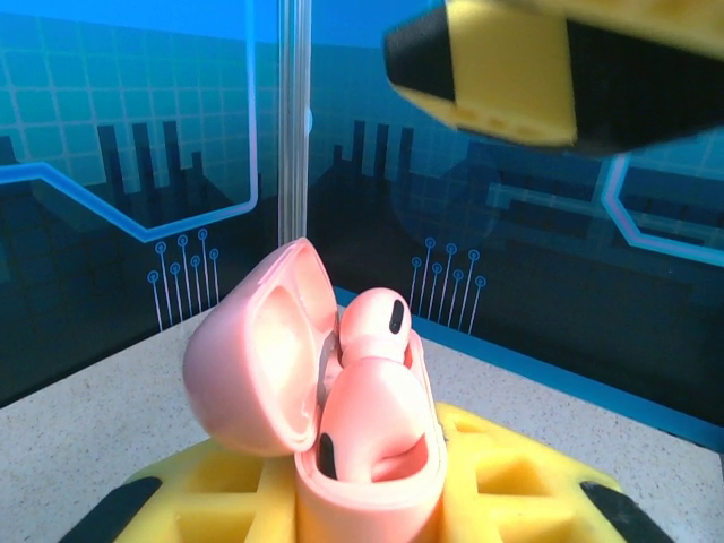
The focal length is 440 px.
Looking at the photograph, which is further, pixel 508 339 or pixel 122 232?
pixel 508 339

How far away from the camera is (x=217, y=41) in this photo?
0.611 m

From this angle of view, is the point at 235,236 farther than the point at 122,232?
Yes

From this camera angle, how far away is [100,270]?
558 mm

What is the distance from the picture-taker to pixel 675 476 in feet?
1.545

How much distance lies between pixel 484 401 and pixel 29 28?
64.8 cm

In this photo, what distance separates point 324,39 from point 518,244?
439 mm

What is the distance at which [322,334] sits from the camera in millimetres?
83

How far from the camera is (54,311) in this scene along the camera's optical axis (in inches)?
20.63

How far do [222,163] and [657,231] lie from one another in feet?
1.985

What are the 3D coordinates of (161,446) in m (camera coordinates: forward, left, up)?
(0.463, 0.213, -0.186)

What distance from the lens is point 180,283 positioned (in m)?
0.671

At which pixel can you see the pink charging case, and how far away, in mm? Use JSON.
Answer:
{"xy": [367, 510], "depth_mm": 50}

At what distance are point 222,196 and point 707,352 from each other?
2.308 feet

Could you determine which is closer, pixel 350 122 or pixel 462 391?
pixel 462 391

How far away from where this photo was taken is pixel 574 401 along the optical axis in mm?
574

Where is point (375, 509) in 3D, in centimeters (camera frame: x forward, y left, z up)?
(5.0, -0.2, -2.8)

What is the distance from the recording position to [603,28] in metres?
0.123
